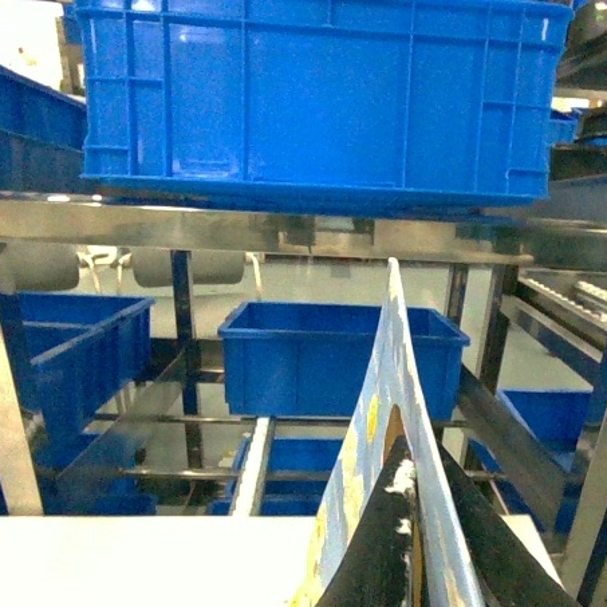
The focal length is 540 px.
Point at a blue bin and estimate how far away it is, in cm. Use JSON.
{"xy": [294, 106], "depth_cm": 44.9}
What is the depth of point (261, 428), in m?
0.970
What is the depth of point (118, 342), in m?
1.027
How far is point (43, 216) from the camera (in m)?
0.456
